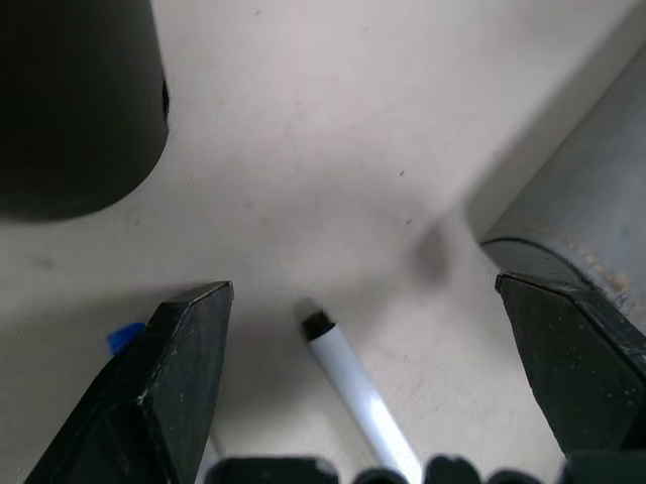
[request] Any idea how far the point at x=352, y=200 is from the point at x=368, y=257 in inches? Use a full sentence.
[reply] In the real scene, the point at x=352, y=200 and the point at x=368, y=257 are separated by 0.7 inches, point to point.
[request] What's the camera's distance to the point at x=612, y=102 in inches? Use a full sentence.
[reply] The z-distance from the camera to the point at x=612, y=102 is 5.1 inches.
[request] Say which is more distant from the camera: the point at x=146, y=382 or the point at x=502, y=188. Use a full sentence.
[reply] Between the point at x=146, y=382 and the point at x=502, y=188, the greater distance from the camera belongs to the point at x=502, y=188.
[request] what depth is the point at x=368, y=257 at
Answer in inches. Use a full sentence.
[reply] Relative to the camera, the point at x=368, y=257 sits at a depth of 4.6 inches.
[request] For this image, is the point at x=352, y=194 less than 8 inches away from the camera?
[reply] Yes
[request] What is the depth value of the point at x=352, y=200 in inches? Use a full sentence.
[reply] From the lens, the point at x=352, y=200 is about 4.7 inches away.
